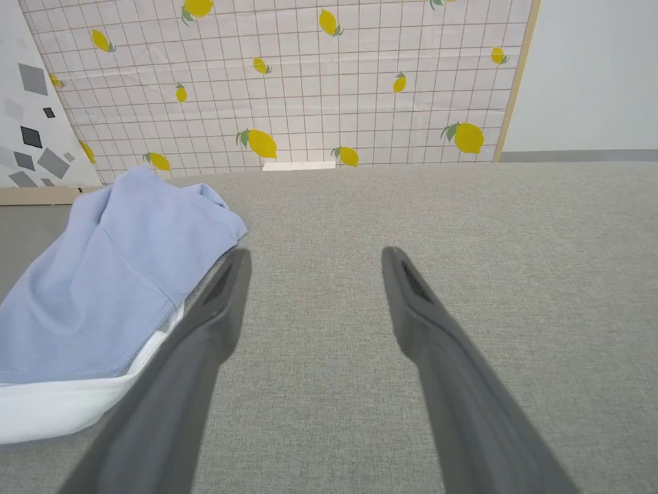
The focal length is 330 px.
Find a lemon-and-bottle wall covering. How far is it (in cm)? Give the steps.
Position in the image: (216, 86)
Opposite edges: (57, 91), (510, 91)
Apparent size = 510 - 57 = 453 px
Real size ≈ 124.0 cm
Depth = focal length × real size / apparent size = 330 × 124.0 / 453 = 90.3 cm
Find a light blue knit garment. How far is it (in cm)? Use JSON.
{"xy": [92, 299], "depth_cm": 22.8}
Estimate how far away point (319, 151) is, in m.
0.99
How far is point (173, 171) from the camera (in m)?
1.06
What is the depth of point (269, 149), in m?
1.00
